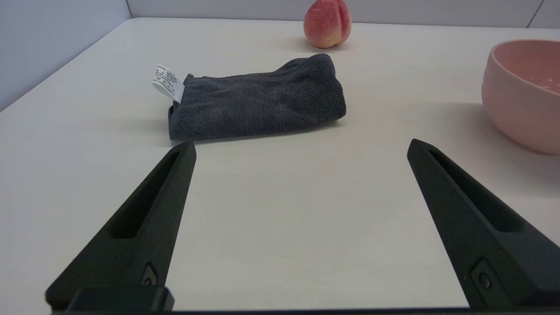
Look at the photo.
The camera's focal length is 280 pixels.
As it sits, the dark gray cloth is 4.7 cm tall.
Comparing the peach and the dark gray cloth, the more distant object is the peach.
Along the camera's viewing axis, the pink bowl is 24.0 cm out.
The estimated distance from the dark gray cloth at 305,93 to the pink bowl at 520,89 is 19.1 cm.
